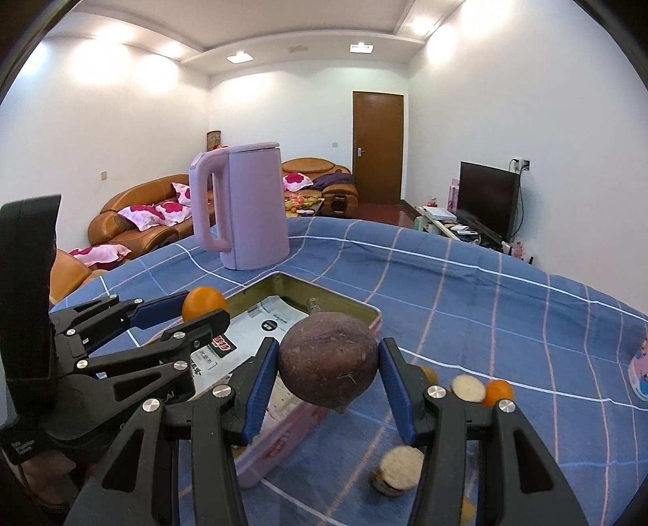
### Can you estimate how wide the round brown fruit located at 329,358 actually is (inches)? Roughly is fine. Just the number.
2

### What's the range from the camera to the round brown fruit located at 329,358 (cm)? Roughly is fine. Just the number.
10

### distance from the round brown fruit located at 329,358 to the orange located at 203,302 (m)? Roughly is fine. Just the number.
0.11

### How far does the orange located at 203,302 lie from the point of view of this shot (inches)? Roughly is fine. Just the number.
6

